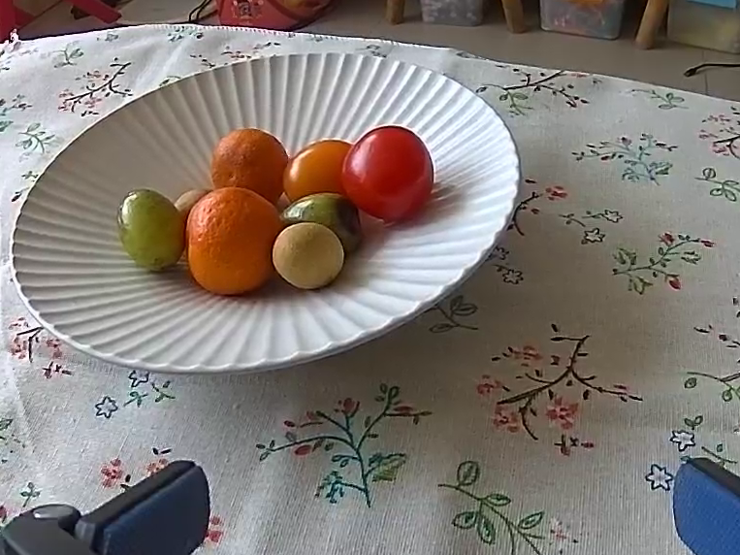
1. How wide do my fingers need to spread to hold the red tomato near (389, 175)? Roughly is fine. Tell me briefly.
4 cm
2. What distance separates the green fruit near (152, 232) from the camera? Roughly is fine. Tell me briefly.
I'd say 27 cm.
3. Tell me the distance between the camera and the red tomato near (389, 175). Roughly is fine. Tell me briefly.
Approximately 28 cm.
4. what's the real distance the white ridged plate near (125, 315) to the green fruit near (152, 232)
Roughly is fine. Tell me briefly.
I get 4 cm.
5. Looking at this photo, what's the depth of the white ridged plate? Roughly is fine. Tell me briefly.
24 cm, roughly.
